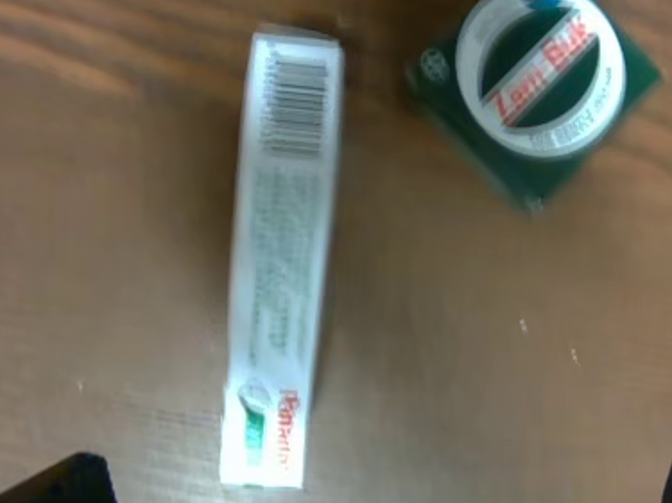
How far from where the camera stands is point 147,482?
0.21 metres

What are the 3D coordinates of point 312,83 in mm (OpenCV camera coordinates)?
(-6, -45, 160)

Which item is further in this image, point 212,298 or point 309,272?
point 212,298

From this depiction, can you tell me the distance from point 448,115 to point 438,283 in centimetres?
6.0

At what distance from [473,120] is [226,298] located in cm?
10.4

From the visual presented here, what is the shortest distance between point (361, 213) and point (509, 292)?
6.3cm

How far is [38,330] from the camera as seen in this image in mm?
206

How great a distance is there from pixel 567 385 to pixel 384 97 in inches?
5.02

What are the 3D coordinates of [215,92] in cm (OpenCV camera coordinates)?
(-4.2, -5.6, 21.0)

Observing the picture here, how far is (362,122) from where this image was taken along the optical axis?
0.694 feet

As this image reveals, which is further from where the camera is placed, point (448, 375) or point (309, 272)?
point (448, 375)

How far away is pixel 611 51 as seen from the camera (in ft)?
0.62

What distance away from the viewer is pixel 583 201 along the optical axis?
0.704 ft

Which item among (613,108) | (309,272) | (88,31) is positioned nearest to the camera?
(309,272)

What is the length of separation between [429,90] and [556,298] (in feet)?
0.30

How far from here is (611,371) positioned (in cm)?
21.4

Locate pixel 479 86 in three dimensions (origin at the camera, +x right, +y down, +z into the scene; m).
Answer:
(0.047, -0.053, 0.187)

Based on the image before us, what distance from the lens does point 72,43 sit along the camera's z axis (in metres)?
0.21

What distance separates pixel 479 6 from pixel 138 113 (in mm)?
121

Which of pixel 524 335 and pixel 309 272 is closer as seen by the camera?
pixel 309 272

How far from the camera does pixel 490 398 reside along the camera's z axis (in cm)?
21.2

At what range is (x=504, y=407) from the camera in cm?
21.2

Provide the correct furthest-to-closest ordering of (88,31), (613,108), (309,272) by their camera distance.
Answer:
(88,31)
(613,108)
(309,272)
